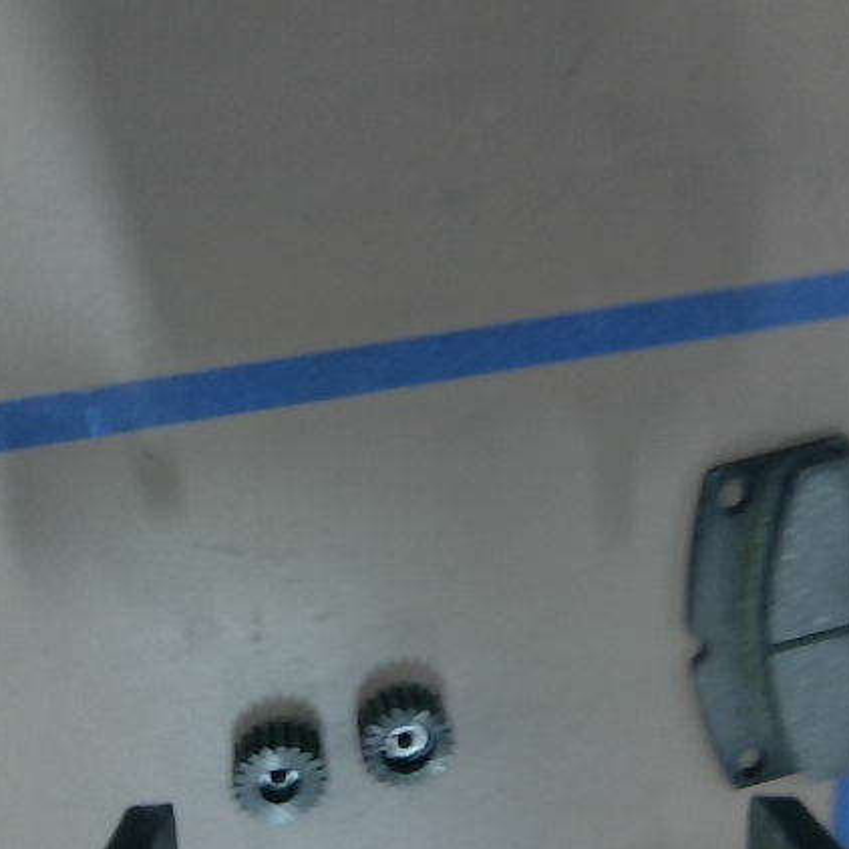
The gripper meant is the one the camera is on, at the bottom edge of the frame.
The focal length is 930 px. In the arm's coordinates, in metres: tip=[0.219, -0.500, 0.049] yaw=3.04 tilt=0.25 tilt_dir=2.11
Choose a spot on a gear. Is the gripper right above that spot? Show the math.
Gear: at (407, 735)
Where the gripper would land: (399, 658)
Error right in the image: about 0.001 m
Error up in the image: about -0.019 m
Image right, in the arm's axes = (cos(yaw), sin(yaw)) = (cos(3.04), sin(3.04)) = (-0.995, 0.101)
Image up, in the arm's axes = (-sin(yaw), cos(yaw)) = (-0.101, -0.995)
Move = error right * image right + error up * image up = 0.001 * (-0.995, 0.101) + (-0.019) * (-0.101, -0.995) = (0.001, 0.019) m
Goal = tip + move = (0.219, -0.500) + (0.001, 0.019) = (0.220, -0.481) m
Distance to move = sqrt(0.001^2 + 0.019^2) = 0.019 m
Lined up (within 0.02 m)? 0.019 < 0.02, so yes
